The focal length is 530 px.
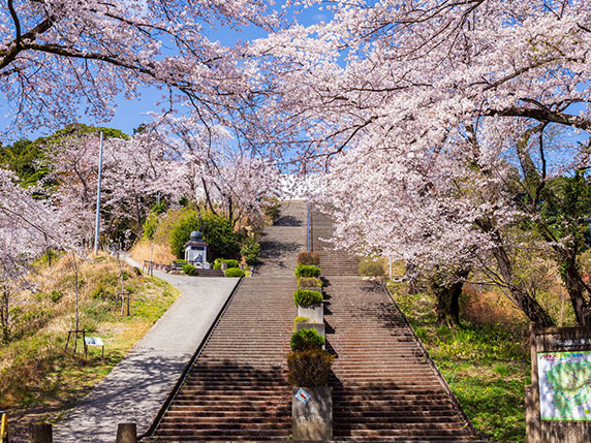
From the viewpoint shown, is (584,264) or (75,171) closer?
(584,264)

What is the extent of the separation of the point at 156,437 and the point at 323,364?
12.1 feet

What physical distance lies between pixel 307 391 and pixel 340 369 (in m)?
3.81

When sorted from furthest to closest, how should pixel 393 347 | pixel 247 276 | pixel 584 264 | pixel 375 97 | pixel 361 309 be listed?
pixel 247 276, pixel 361 309, pixel 393 347, pixel 584 264, pixel 375 97

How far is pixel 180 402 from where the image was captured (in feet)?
40.7

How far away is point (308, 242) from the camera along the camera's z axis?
3616 cm

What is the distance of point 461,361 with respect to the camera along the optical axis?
1495 centimetres

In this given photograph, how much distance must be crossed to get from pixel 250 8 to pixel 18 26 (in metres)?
3.31

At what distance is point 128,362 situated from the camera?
1520 cm

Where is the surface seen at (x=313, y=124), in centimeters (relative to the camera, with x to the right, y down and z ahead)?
(34, -183, 985)

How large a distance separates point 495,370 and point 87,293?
48.2ft

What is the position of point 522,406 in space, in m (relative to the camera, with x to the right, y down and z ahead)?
(5.08, 4.14, 11.73)

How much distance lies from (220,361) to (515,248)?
843 centimetres

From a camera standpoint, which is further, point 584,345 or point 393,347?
point 393,347

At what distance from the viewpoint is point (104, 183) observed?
37522mm

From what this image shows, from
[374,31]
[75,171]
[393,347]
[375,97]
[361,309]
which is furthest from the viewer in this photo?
[75,171]

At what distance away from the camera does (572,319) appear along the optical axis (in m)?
16.5

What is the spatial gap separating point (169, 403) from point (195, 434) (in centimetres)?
148

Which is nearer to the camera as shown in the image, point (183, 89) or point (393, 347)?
point (183, 89)

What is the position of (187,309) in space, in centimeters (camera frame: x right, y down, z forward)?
(-417, 339, 2054)

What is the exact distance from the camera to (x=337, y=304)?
19922mm

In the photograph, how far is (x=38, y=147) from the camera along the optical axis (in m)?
40.0

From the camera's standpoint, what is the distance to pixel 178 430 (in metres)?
11.2
